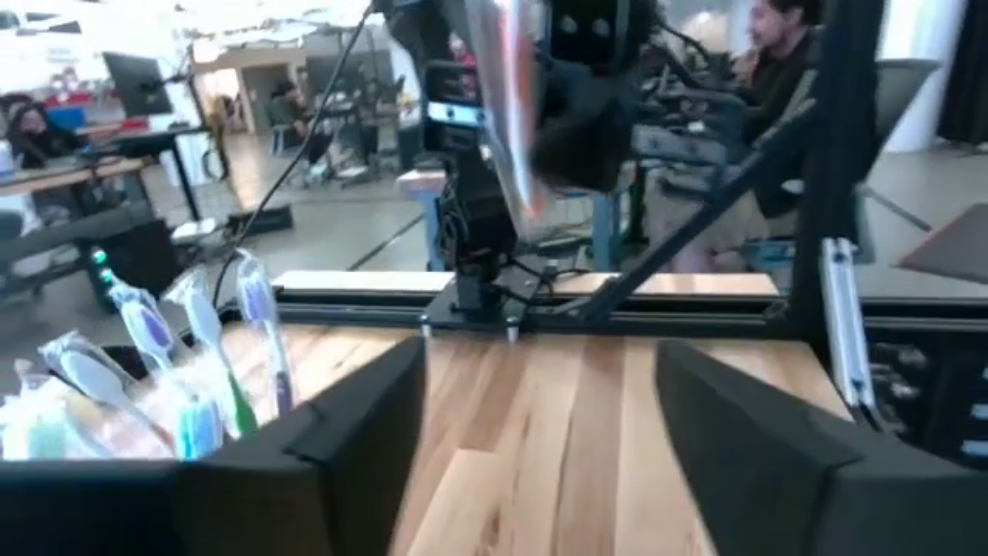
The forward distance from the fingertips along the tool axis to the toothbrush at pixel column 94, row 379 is 12.4 cm.
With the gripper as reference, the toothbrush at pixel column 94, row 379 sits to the left.
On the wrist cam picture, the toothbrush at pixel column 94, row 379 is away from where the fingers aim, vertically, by 7.8 cm down.
